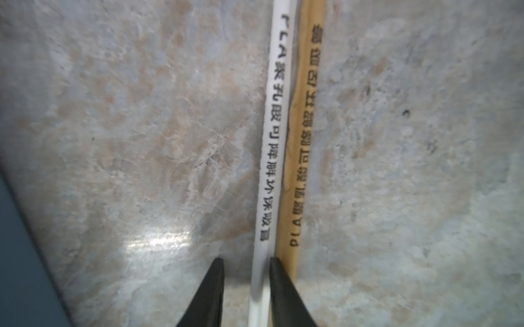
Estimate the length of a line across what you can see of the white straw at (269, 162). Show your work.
Actual size ≈ 1.1 cm
Edges: (260, 162), (282, 164)
Size in the image = √((282 − 260)² + (164 − 162)²) = 22 px
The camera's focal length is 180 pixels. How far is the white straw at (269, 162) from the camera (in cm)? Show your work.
Depth = focal length × actual size / size in the image = 180 × 1.1 / 22 = 9.0 cm
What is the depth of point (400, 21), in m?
0.08
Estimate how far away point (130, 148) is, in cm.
8.5
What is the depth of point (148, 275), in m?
0.10
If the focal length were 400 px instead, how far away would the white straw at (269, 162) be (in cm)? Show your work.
Depth = focal length × actual size / size in the image = 400 × 1.1 / 22 = 20.0 cm
